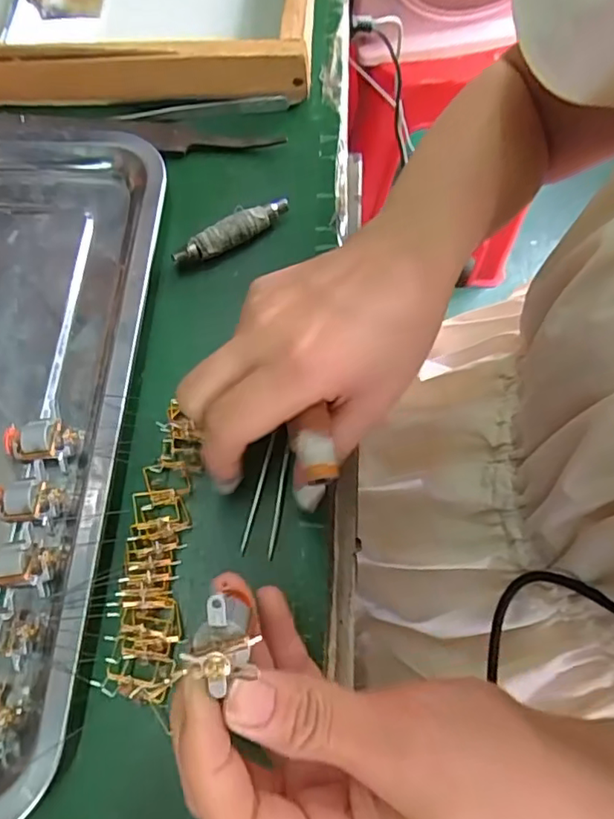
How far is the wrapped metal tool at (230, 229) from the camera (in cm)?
32.4
